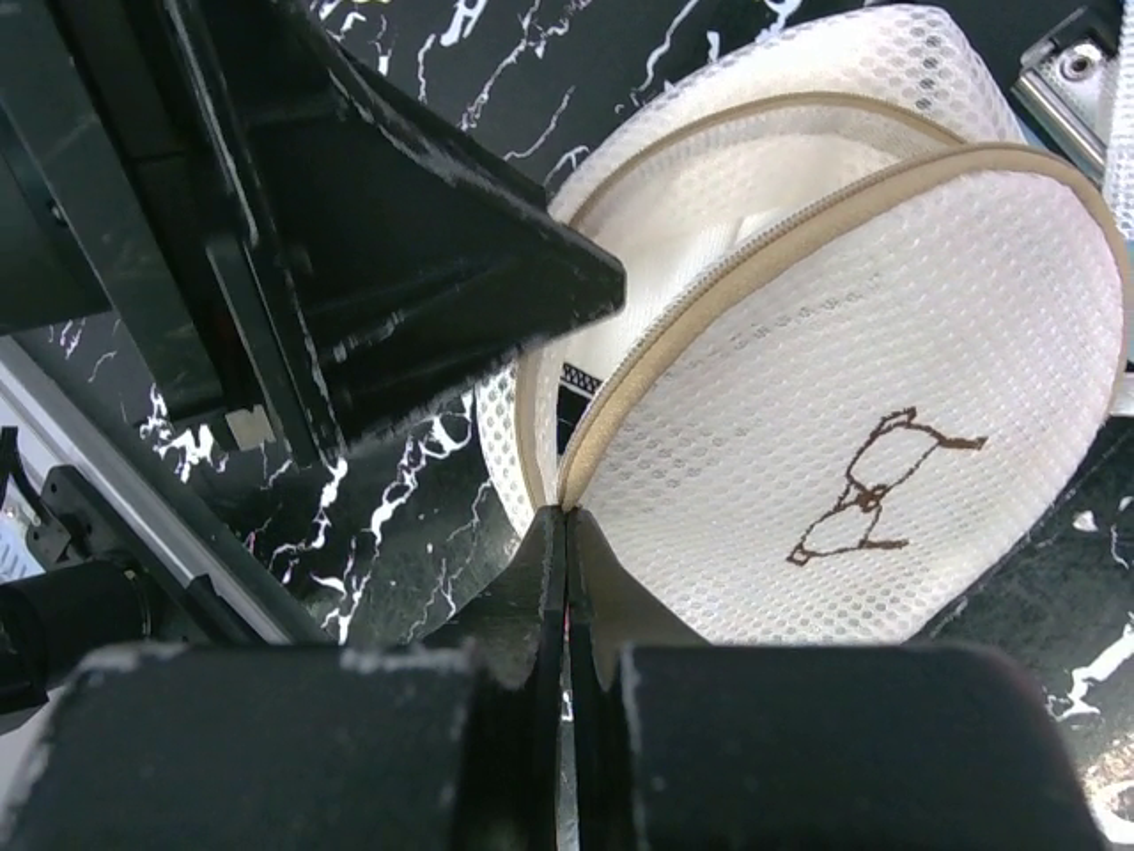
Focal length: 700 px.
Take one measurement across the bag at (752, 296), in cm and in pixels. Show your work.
Real size ≈ 15.7 cm
Edges: (614, 135), (987, 570)
Size in pixels = √((987 − 614)² + (570 − 135)²) = 573 px
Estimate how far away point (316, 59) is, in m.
0.102
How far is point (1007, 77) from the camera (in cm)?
21.6
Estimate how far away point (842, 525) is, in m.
0.165
